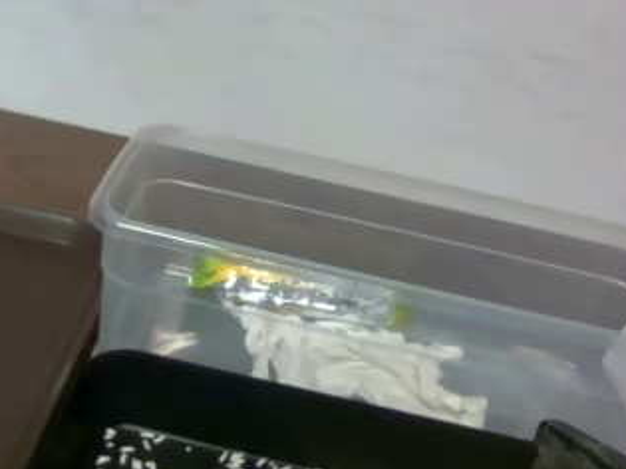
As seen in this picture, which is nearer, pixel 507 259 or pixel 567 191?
pixel 507 259

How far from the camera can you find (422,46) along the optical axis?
1.851ft

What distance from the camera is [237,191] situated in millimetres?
395

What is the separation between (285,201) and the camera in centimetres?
40.3

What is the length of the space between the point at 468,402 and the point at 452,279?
0.116 m

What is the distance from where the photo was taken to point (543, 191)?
62.5 centimetres

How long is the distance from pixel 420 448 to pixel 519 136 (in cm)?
36.3

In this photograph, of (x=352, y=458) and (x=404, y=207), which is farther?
(x=404, y=207)

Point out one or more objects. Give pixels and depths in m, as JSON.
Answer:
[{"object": "plain white wall", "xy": [364, 24], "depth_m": 0.555}]

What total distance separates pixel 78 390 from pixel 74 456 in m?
0.029

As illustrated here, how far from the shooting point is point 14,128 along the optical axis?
561 millimetres

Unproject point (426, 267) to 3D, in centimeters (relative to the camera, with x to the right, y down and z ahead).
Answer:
(7.0, 2.1, 43.3)

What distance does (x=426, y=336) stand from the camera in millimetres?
316

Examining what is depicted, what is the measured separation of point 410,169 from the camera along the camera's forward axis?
61.4 cm

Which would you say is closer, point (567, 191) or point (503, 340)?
point (503, 340)

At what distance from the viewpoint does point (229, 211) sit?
1.307ft

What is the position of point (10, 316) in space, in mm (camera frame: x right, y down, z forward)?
(-171, 47, 343)

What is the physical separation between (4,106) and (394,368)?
0.465m
